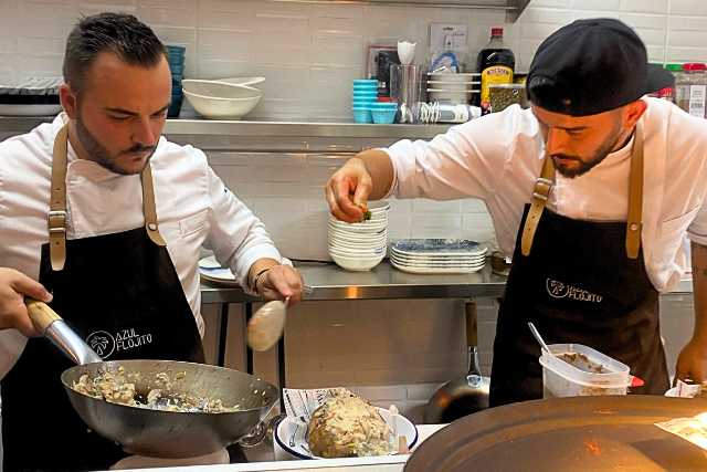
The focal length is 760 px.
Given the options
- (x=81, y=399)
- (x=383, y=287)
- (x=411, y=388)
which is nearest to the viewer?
(x=81, y=399)

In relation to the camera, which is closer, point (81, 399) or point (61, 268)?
point (81, 399)

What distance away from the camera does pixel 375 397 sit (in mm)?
3420

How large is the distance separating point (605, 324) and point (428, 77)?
4.80 feet

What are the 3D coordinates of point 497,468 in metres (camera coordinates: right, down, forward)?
(0.15, 0.25, 0.82)

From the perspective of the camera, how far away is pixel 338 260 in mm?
3059

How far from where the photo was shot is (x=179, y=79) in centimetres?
293

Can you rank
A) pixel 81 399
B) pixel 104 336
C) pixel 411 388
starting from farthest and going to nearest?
pixel 411 388 → pixel 104 336 → pixel 81 399

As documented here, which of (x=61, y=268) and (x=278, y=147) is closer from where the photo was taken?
(x=61, y=268)

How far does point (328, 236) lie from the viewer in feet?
10.5

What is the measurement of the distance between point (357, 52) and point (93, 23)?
58.1 inches

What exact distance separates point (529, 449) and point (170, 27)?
2.56 m

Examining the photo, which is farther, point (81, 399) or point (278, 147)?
point (278, 147)

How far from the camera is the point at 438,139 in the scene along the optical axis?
213cm

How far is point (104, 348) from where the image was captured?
71.6 inches

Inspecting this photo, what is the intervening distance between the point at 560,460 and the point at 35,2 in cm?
275

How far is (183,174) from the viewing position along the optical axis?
2.10 meters

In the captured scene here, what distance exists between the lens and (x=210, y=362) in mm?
3209

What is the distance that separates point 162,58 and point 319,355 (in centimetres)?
181

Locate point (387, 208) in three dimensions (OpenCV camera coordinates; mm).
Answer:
(137, -112, 3113)

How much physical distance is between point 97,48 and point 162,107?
20cm

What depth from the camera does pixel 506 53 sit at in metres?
3.09

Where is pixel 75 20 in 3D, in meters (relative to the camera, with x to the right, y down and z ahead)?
(-1.07, -0.83, 2.93)
